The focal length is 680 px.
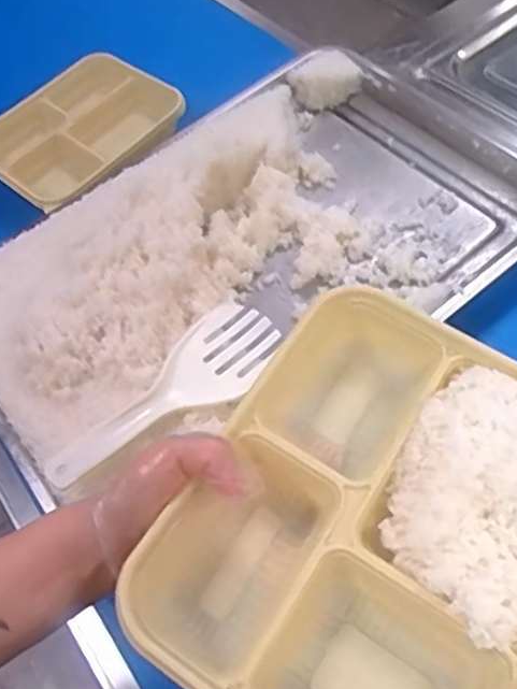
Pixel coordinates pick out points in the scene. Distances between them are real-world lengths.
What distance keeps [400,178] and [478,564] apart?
0.51 m

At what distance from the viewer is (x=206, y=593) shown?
0.36 m

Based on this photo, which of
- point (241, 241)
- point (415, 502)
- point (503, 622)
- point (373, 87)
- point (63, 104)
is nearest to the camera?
point (503, 622)

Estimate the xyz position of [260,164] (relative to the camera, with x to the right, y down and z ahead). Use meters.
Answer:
(0.002, -0.196, 0.737)

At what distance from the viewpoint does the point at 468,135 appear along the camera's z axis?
727 mm

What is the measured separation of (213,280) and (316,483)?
33.7 cm

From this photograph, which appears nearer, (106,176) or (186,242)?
(186,242)

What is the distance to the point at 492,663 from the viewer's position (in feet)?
1.12

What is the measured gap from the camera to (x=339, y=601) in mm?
362

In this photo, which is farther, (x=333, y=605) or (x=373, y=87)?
(x=373, y=87)

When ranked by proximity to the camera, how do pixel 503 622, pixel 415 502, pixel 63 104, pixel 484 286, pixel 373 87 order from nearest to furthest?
pixel 503 622, pixel 415 502, pixel 484 286, pixel 373 87, pixel 63 104

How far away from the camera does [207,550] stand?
372 millimetres

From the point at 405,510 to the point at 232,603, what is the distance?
103 mm

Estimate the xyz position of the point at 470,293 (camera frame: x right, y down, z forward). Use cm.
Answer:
(19.0, -4.6, 62.0)

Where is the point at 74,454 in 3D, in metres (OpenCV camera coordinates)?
(-0.148, 0.088, 0.547)

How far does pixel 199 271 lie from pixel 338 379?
11.54 inches

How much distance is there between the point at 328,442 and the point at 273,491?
44 mm

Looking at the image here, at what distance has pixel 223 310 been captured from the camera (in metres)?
0.64

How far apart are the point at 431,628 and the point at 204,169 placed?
508 mm

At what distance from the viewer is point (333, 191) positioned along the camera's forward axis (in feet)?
2.51

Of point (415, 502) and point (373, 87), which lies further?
point (373, 87)

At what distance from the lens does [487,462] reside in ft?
1.12

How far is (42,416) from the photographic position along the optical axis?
2.013ft
